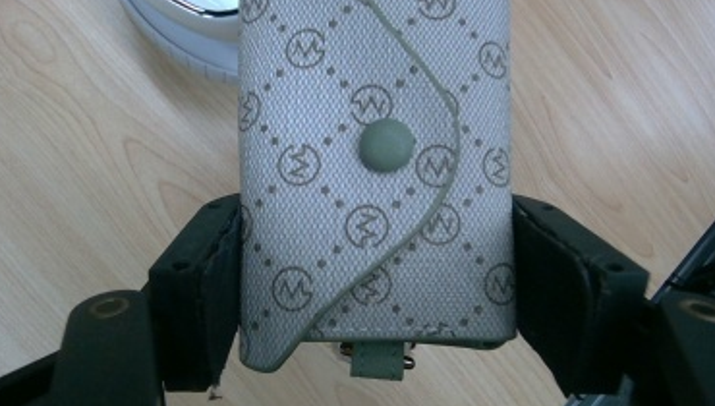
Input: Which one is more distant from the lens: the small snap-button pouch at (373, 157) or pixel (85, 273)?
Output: pixel (85, 273)
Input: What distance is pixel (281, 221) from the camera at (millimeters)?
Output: 79
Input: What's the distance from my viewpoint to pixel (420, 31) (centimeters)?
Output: 8.1
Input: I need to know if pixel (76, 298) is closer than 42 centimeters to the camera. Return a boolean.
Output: true
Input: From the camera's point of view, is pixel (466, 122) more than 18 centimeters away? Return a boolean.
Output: false
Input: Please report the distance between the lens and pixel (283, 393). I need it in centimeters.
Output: 22.5
